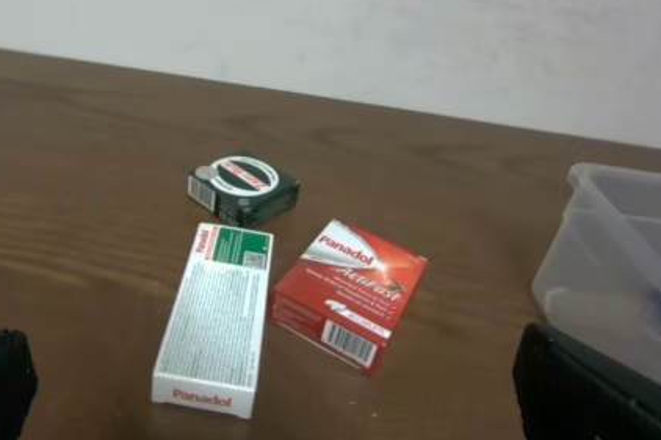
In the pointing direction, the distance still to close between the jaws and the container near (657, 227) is 21.8 centimeters.
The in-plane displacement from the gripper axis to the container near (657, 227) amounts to 26.5 centimeters right and 10.9 centimeters down.
